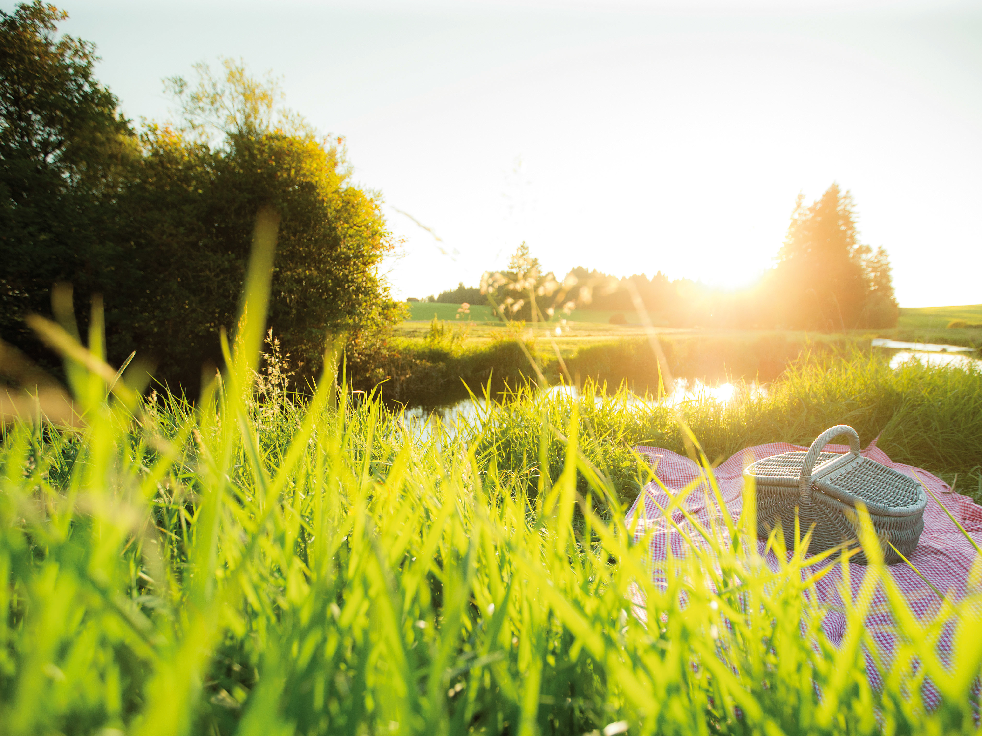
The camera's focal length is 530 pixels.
When you look at this picture and think about how far things are from the camera, which would you say is nearer, the point at x=296, y=691 or the wicker picnic basket?
A. the point at x=296, y=691 B. the wicker picnic basket
-> A.
I'd like the distance from the camera to the basket handle.
A. 246.4 centimeters B. 121.2 centimeters
-> B.
What's the depth of the picnic blanket at x=926, y=558 in this frame?
A. 34.7 centimeters B. 242.6 centimeters C. 66.4 centimeters D. 126.9 centimeters
-> D.
